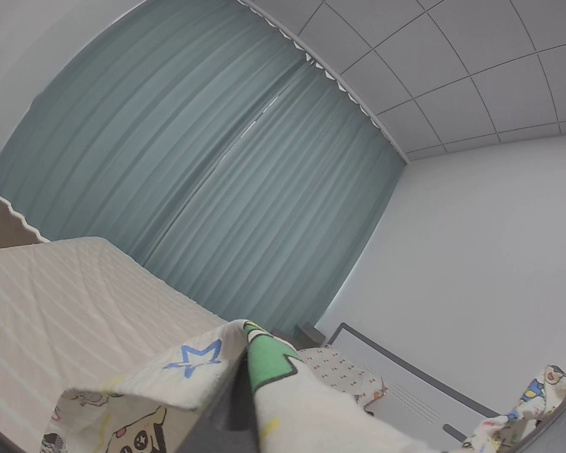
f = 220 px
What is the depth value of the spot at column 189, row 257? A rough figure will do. 1.6 metres
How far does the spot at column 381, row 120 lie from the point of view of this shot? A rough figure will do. 2.3 metres
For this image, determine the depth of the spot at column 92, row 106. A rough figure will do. 1.2 metres
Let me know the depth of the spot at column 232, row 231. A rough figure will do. 1.8 metres
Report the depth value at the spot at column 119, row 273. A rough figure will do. 0.9 metres
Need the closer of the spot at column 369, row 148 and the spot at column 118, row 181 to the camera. the spot at column 118, row 181
